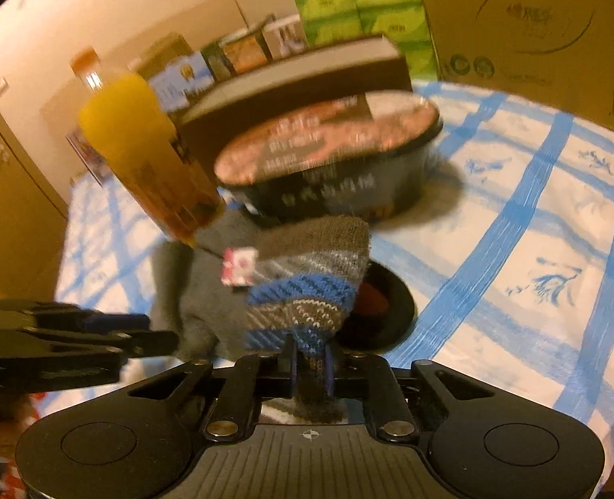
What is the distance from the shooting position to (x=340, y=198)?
0.817 ft

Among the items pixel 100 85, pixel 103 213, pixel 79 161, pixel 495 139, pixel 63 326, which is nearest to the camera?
pixel 63 326

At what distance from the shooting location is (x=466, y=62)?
1.287 ft

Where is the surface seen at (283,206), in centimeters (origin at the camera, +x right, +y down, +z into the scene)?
(-2.0, -3.7, 25.7)

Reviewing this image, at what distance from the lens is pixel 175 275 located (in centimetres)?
25.8

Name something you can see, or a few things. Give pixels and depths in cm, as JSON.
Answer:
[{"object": "striped knit sock", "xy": [311, 289], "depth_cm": 14.7}, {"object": "small red-and-white tag", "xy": [239, 267], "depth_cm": 23.8}, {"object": "dark round disc", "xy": [385, 317], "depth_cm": 19.5}]

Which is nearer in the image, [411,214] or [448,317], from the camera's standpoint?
[448,317]

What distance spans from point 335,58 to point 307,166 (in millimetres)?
390

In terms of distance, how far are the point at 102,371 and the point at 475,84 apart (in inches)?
24.09

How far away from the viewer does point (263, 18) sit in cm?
138.0

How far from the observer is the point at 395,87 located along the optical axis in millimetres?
283

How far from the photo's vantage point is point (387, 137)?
0.680 feet

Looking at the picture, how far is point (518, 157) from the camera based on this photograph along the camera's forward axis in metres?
0.26

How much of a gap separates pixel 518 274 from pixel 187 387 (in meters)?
0.22

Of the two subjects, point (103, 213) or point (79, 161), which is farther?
point (79, 161)

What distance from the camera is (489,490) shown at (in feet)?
0.10

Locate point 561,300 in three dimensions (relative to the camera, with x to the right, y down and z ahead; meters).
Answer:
(0.181, 0.033, 0.154)

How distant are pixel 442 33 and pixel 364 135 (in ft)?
1.27
